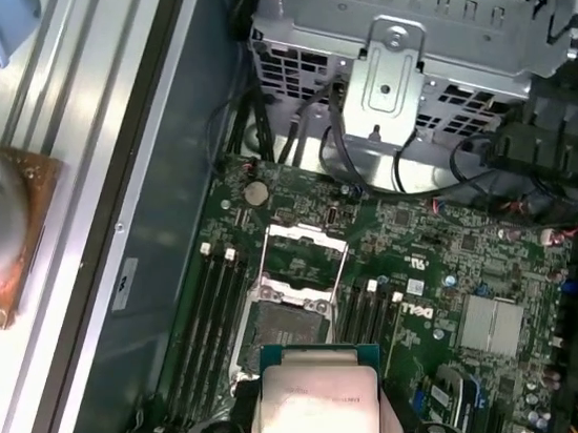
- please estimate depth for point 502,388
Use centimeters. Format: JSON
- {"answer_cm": 32.4}
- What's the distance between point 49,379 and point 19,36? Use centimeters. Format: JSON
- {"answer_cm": 20.0}
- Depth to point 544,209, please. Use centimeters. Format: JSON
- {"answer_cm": 34.0}
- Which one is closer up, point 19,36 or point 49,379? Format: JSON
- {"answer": "point 49,379"}
